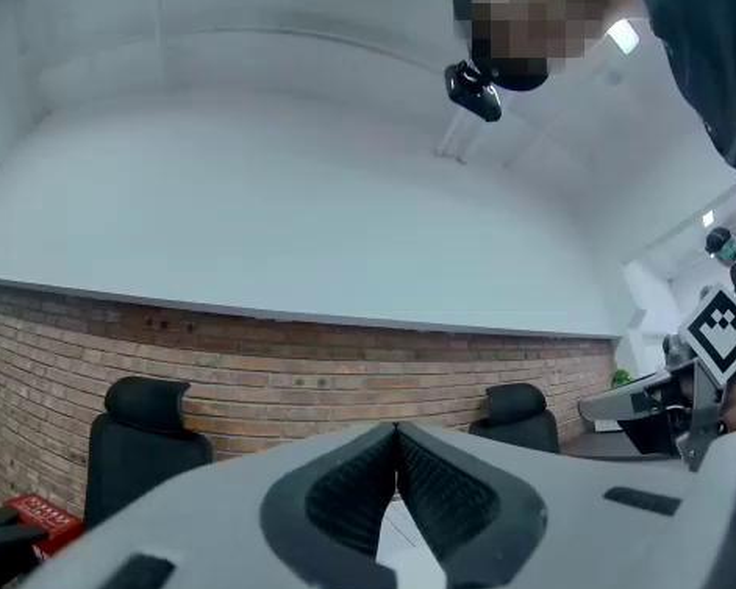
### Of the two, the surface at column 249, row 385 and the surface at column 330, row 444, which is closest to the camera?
surface at column 330, row 444

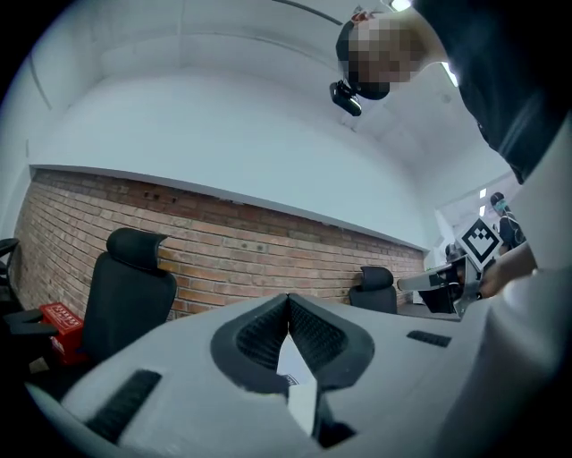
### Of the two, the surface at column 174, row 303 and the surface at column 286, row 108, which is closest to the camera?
surface at column 174, row 303

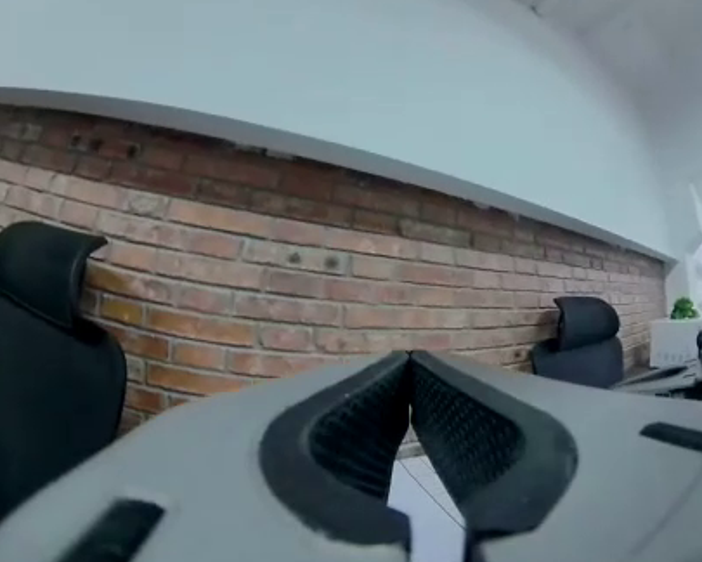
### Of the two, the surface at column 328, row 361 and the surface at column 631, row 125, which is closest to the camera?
surface at column 328, row 361

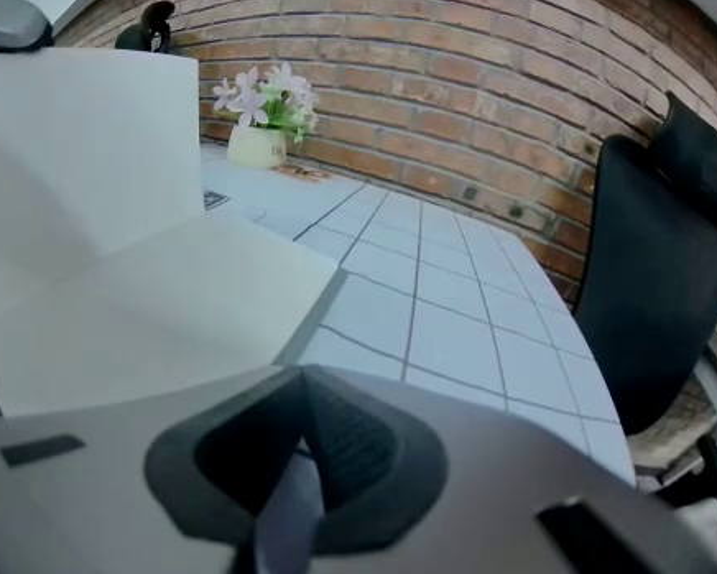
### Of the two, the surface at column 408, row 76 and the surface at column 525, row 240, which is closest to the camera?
surface at column 408, row 76

